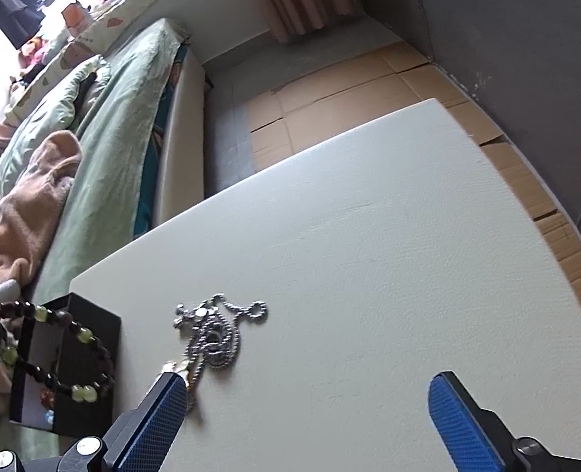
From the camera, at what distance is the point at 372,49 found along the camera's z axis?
1179mm

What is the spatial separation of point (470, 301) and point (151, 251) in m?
0.274

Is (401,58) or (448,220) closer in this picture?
(448,220)

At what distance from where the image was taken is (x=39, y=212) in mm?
450

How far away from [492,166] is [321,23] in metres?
1.478

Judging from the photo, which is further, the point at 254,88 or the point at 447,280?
the point at 254,88

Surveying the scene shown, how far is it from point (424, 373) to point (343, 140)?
192 mm

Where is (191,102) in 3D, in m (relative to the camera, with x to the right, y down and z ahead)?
(-0.345, -0.478, 1.094)

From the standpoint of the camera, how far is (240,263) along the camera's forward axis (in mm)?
249

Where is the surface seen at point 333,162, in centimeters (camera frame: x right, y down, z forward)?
(3.4, -5.9, 26.3)

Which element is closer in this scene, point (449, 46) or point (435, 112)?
point (435, 112)

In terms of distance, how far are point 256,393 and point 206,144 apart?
118.8cm

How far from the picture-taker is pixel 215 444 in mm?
181

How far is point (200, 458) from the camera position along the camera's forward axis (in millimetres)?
179

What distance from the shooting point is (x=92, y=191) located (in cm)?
48.7

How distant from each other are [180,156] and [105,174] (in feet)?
1.107

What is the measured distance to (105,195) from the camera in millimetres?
503

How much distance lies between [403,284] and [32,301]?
500 millimetres

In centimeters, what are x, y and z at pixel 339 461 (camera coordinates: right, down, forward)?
(2.5, 11.8, 14.8)

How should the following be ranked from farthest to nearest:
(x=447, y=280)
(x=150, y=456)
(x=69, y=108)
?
(x=69, y=108), (x=447, y=280), (x=150, y=456)

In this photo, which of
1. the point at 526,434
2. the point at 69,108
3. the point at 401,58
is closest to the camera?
the point at 526,434

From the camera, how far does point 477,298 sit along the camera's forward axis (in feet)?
0.532

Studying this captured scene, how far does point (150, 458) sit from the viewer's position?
0.070m
